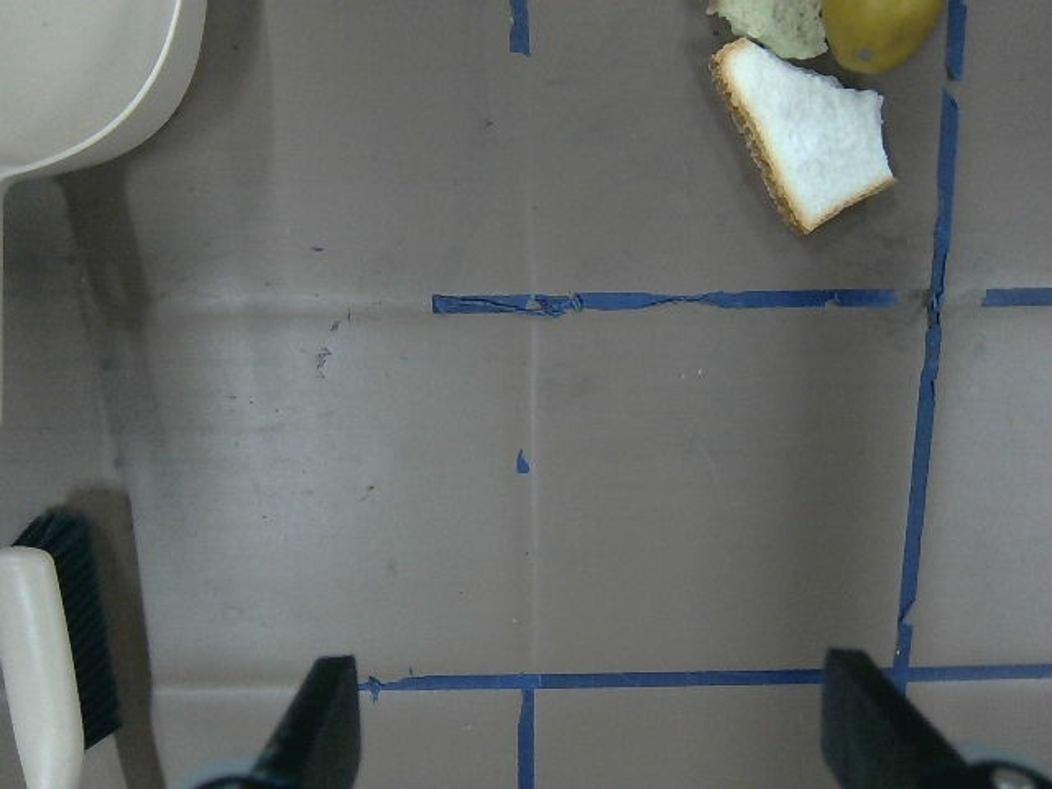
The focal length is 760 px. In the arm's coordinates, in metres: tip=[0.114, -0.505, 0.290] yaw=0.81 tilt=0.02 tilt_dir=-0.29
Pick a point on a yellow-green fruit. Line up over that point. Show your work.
Yellow-green fruit: at (875, 33)
Going straight down, the gripper lands at: (546, 428)
Offset right in the picture ≈ 0.161 m
Offset up in the picture ≈ 0.200 m
Picture right, in the arm's axes = (cos(yaw), sin(yaw)) = (cos(0.81), sin(0.81)) = (0.689, 0.724)
Picture up, in the arm's axes = (-sin(yaw), cos(yaw)) = (-0.724, 0.689)
Move = offset right × picture right + offset up × picture up = 0.161 × (0.689, 0.724) + 0.200 × (-0.724, 0.689) = (-0.034, 0.254) m
New position = tip + move = (0.114, -0.505) + (-0.034, 0.254) = (0.080, -0.251) m
Distance to move = √((-0.034)² + 0.254²) = 0.256 m
Lined up already (within 0.02 m)? 0.256 ≥ 0.02, so no
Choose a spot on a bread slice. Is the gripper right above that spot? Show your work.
Bread slice: at (809, 127)
Going straight down, the gripper lands at: (546, 428)
Offset right in the picture ≈ 0.143 m
Offset up in the picture ≈ 0.165 m
Picture right, in the arm's axes = (cos(yaw), sin(yaw)) = (cos(0.81), sin(0.81)) = (0.689, 0.724)
Picture up, in the arm's axes = (-sin(yaw), cos(yaw)) = (-0.724, 0.689)
Move = offset right × picture right + offset up × picture up = 0.143 × (0.689, 0.724) + 0.165 × (-0.724, 0.689) = (-0.021, 0.217) m
New position = tip + move = (0.114, -0.505) + (-0.021, 0.217) = (0.093, -0.288) m
Distance to move = √((-0.021)² + 0.217²) = 0.218 m
Lined up (within 0.02 m)? 0.218 ≥ 0.02, so no
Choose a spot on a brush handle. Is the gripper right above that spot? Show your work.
Brush handle: at (35, 636)
Going straight down, the gripper lands at: (546, 428)
Offset right in the picture ≈ -0.285 m
Offset up in the picture ≈ -0.101 m
Picture right, in the arm's axes = (cos(yaw), sin(yaw)) = (cos(0.81), sin(0.81)) = (0.689, 0.724)
Picture up, in the arm's axes = (-sin(yaw), cos(yaw)) = (-0.724, 0.689)
Move = offset right × picture right + offset up × picture up = -0.285 × (0.689, 0.724) + (-0.101) × (-0.724, 0.689) = (-0.123, -0.276) m
New position = tip + move = (0.114, -0.505) + (-0.123, -0.276) = (-0.009, -0.781) m
Distance to move = √((-0.123)² + (-0.276)²) = 0.302 m
Lined up (within 0.02 m)? 0.302 ≥ 0.02, so no
